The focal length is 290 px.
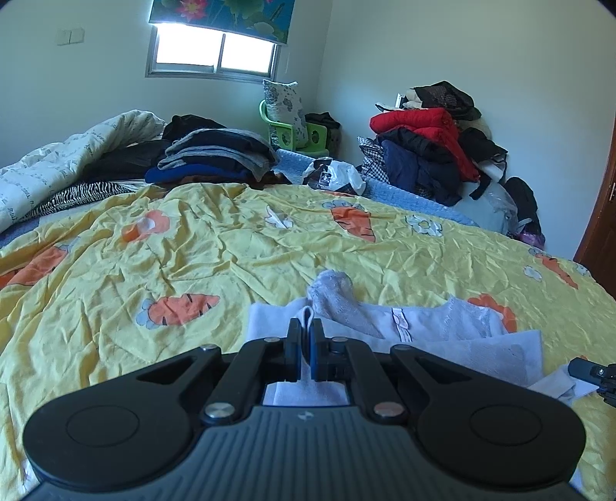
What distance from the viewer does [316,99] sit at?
8.605ft

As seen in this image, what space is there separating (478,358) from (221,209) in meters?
0.48

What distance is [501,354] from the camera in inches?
10.31

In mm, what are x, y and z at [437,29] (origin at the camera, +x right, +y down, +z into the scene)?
(1078, -1829, 1598)

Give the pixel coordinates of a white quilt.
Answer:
(57, 162)

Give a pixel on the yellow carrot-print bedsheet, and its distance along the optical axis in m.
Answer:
(192,250), 0.395 m

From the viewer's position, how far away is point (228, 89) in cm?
192.8

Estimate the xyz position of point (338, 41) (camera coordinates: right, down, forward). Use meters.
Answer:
(0.329, -2.105, 2.246)

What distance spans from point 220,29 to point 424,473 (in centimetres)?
239.9

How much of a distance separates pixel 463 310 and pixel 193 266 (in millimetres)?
371

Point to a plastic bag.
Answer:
(335, 175)

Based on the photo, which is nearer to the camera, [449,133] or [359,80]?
[449,133]

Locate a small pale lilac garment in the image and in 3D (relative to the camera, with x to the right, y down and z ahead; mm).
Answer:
(442, 327), at (173, 90, 324)

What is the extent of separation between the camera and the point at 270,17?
179.1cm

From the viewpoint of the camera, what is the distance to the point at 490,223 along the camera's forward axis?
4.687 ft

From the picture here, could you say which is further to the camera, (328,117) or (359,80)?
(328,117)

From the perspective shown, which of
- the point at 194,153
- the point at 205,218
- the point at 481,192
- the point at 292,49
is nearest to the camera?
the point at 205,218

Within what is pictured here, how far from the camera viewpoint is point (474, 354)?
0.895ft

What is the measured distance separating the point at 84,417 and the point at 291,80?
9.234ft

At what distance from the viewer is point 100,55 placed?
110.8 cm

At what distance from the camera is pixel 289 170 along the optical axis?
1.05m
